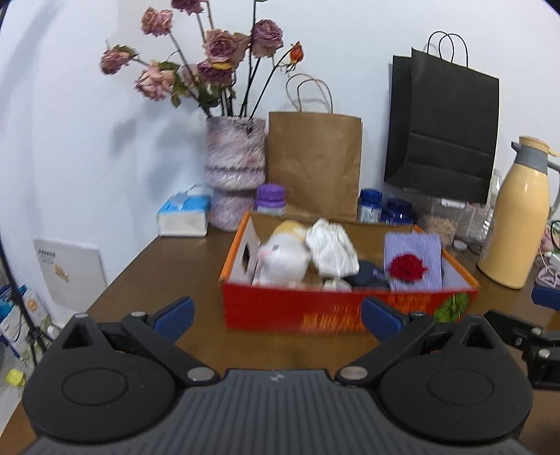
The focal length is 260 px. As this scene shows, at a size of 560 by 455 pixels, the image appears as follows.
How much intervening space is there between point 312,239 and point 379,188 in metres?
0.39

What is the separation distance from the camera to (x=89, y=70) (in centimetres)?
49.9

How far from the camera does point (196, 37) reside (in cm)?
48.2

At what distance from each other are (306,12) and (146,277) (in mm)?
655

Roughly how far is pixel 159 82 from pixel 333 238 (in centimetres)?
37.0

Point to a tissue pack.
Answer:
(184, 215)

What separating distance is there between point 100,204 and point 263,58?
61.8cm

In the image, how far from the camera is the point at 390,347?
0.07 metres

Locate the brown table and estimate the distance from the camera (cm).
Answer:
(168, 266), 40.1 cm

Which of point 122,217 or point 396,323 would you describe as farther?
point 122,217

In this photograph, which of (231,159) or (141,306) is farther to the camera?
(231,159)

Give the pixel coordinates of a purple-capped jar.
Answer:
(270, 200)

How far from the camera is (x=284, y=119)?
514 millimetres

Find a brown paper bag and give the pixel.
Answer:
[315,165]

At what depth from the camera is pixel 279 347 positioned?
0.27 meters

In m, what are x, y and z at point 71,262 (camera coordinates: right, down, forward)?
(-0.768, 0.107, 0.740)

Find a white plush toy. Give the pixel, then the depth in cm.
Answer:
[282, 259], 29.3 cm

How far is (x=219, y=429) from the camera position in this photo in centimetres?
4.0

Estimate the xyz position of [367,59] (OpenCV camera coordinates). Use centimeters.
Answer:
(21.0, -41.1, 49.2)

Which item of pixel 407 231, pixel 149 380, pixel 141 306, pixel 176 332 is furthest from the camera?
pixel 407 231

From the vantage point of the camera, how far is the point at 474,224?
0.62m

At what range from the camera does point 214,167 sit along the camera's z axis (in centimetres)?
49.2
